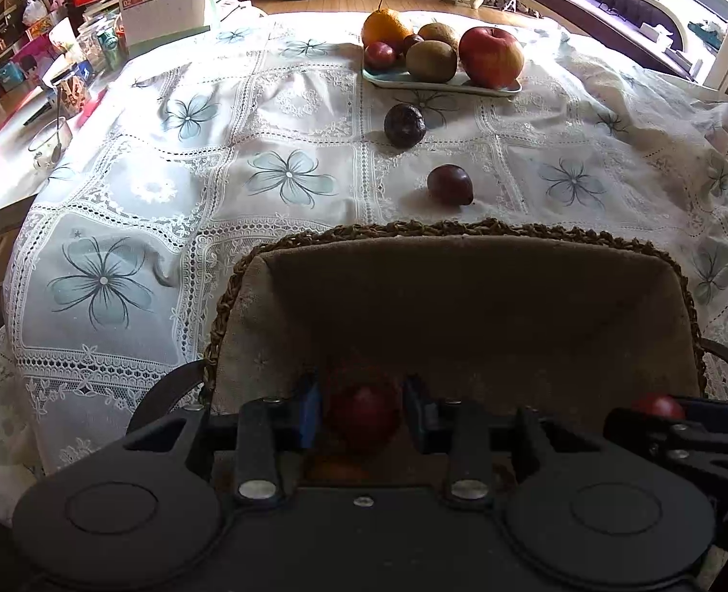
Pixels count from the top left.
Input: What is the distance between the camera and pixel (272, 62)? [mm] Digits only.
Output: 383
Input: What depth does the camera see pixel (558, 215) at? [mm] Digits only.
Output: 278
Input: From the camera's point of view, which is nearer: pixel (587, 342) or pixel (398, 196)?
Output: pixel (587, 342)
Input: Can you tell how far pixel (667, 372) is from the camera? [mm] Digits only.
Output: 146
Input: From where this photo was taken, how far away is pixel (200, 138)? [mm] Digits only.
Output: 333
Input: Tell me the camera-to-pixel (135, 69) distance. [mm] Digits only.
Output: 411
